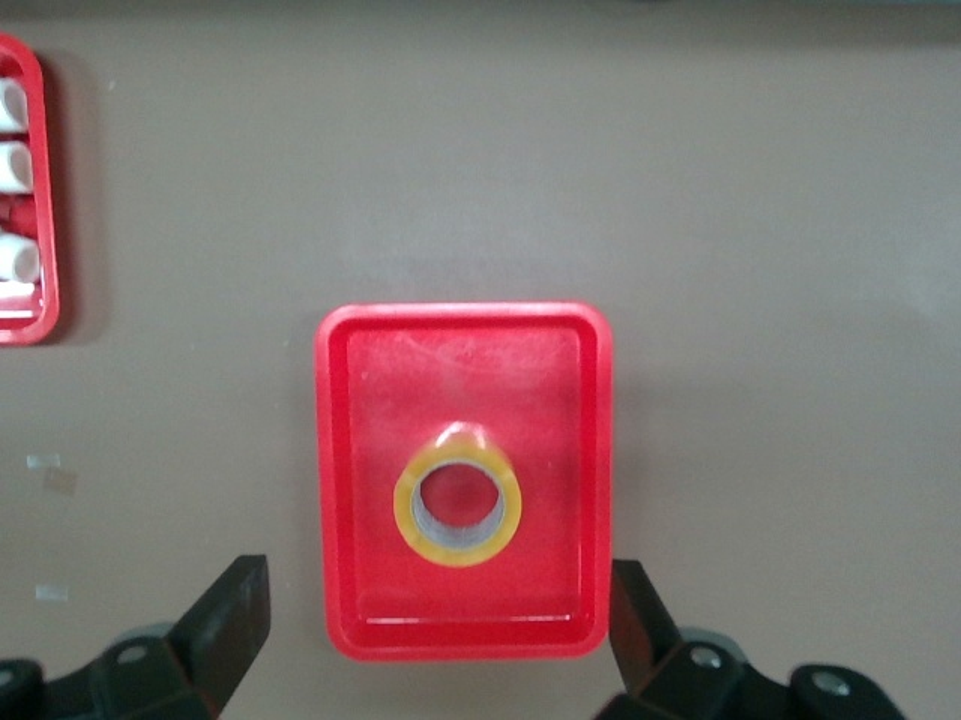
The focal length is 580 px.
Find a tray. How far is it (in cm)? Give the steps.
Pixel: (374, 390)
Opposite edges: (462, 304), (467, 659)
Apparent size = √((467 - 462)² + (659 - 304)²) = 355 px
Actual size ≈ 32.9 cm
Distance = focal length × actual size / apparent size = 580 × 32.9 / 355 = 53.8 cm
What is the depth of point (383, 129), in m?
0.527
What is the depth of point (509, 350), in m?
0.544
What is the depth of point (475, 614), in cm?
56.5
